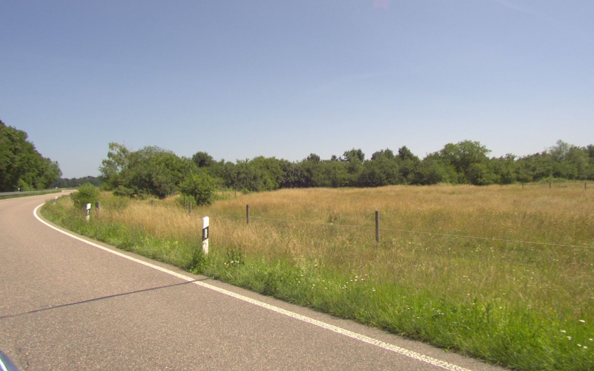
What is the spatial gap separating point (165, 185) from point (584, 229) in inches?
1819

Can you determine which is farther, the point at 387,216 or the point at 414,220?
the point at 387,216

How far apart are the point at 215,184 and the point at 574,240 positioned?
97.1ft

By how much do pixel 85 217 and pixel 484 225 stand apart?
16787 millimetres

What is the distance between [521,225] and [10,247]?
1839 centimetres

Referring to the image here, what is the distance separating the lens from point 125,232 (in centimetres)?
1080

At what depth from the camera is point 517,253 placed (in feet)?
39.8

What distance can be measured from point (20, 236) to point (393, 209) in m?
17.3

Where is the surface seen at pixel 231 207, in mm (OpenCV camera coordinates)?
(-5352, 1742, 29859)

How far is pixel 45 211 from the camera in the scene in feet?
69.6

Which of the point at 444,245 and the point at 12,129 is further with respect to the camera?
the point at 12,129

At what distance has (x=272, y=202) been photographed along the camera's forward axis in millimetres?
29791

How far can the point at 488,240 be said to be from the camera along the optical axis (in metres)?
13.5

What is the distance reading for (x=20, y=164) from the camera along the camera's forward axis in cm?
6055

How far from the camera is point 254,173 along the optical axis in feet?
224

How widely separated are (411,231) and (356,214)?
579cm

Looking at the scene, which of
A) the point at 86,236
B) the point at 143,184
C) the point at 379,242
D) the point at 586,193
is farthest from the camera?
the point at 143,184

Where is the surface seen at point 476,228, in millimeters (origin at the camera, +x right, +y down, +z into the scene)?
(7856, 1809, 16362)

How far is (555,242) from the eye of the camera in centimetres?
1299

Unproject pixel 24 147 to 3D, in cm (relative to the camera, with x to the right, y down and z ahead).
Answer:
(-4596, -620, 6107)

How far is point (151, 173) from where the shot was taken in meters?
49.8

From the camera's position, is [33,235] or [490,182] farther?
[490,182]

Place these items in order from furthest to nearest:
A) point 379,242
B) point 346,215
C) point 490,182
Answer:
1. point 490,182
2. point 346,215
3. point 379,242
